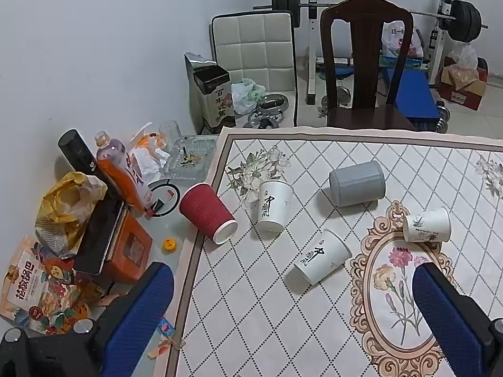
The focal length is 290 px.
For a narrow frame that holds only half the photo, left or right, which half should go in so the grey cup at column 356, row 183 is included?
right
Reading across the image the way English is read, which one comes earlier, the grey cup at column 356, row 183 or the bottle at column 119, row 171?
the bottle
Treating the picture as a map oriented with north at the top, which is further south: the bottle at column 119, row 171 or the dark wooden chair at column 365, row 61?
the bottle
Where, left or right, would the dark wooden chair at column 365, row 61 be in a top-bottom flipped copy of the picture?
right
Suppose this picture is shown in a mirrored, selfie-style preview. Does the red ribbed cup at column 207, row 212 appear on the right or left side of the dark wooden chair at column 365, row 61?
right
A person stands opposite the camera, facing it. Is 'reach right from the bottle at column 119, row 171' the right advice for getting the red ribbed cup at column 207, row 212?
no
